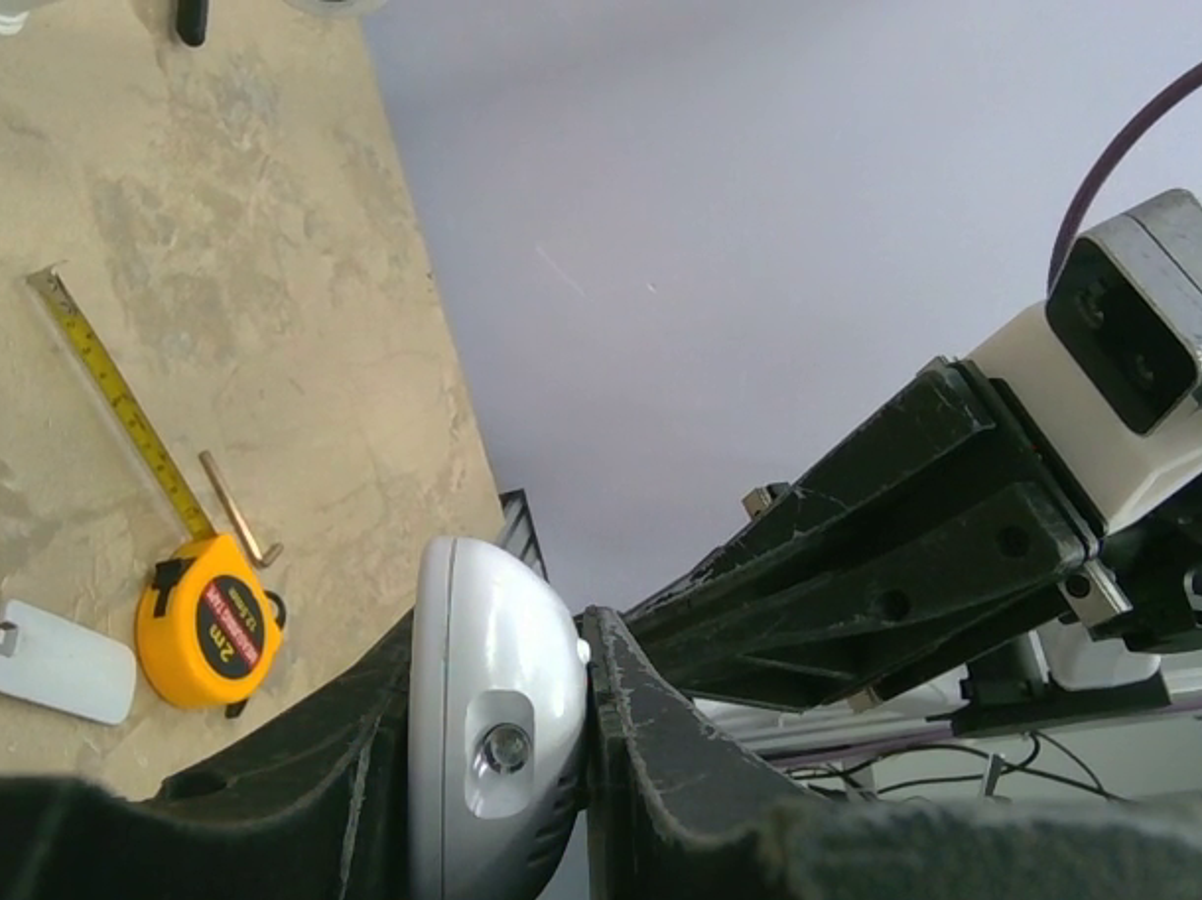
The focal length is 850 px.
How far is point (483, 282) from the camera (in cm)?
76.0
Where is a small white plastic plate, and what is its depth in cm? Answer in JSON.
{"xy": [62, 668], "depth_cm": 26.1}
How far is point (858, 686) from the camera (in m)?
0.251
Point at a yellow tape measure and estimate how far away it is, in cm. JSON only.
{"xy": [205, 625], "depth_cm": 31.1}
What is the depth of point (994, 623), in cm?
23.0
